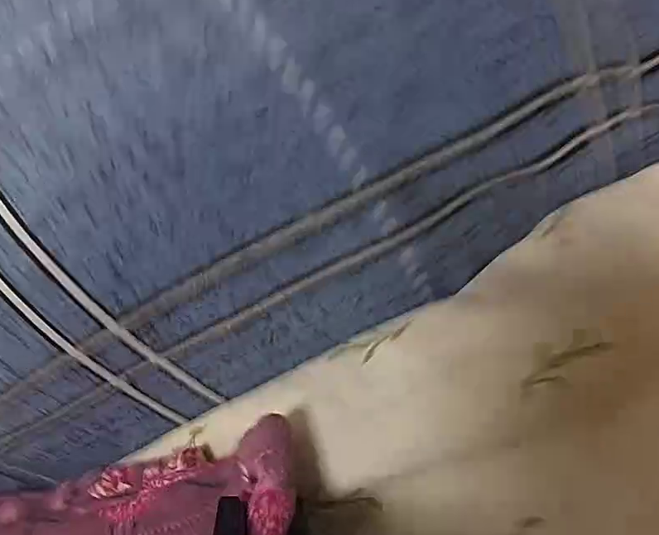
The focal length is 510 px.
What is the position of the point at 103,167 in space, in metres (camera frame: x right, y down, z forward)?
(-0.055, -0.027, 0.119)

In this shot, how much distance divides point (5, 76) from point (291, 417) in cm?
12.4

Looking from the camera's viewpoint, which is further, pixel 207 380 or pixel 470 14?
pixel 207 380

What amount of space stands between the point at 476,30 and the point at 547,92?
30 mm

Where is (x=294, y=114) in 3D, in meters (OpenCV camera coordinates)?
(-0.008, -0.038, 0.123)

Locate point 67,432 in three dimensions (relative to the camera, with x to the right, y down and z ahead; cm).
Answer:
(-9.0, 5.4, 15.2)

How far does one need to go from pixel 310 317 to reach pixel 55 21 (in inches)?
4.27

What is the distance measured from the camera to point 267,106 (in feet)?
0.397

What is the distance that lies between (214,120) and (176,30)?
2.5 centimetres

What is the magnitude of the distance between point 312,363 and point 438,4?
113mm

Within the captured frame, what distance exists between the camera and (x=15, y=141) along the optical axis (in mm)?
109

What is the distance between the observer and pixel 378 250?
0.147m

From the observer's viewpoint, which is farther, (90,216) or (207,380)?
(207,380)

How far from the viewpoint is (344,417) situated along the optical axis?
14.0 centimetres

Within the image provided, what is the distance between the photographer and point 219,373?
0.507ft

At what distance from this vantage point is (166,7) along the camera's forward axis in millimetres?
104

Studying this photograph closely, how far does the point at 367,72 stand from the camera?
4.82 inches

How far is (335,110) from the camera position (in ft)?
0.411

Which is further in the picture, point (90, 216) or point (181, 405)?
point (181, 405)

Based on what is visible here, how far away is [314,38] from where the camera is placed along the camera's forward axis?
11.5 centimetres

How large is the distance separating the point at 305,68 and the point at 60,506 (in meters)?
0.163
